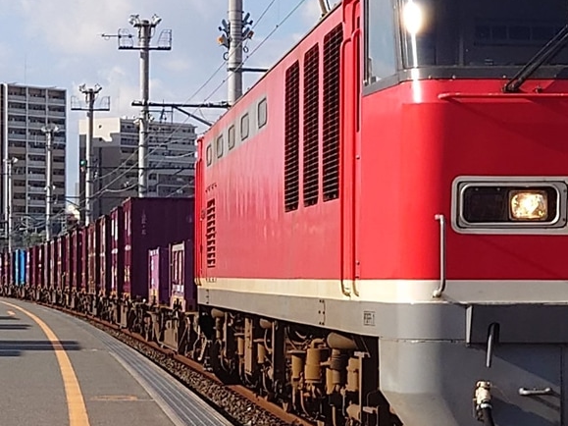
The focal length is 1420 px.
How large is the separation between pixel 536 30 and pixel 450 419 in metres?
2.12

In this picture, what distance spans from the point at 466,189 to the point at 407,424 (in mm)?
1322

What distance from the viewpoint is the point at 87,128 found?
202 ft

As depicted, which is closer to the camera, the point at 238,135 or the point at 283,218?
the point at 283,218

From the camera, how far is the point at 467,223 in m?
7.43

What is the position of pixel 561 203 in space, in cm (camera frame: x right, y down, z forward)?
(146, -5, 739)

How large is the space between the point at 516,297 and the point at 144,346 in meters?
23.7

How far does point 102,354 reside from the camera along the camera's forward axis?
2469cm

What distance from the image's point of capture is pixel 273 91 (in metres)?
12.4

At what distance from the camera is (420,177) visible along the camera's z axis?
7.51m

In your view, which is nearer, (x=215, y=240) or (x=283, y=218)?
(x=283, y=218)

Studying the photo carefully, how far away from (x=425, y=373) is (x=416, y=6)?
1980 millimetres

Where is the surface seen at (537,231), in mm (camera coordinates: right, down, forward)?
(1323, 96, 7366)

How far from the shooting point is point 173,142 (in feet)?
232

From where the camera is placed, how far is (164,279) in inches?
1049

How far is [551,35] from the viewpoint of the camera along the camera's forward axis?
7516mm

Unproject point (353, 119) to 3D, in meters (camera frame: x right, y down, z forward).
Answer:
(0.42, -0.57, 8.61)

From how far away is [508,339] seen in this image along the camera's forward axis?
729 cm

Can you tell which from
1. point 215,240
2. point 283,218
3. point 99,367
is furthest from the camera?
point 99,367

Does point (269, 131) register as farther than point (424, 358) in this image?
Yes

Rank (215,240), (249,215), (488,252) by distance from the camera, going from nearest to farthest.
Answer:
(488,252)
(249,215)
(215,240)

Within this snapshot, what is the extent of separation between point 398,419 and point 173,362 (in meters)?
17.3

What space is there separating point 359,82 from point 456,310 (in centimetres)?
173
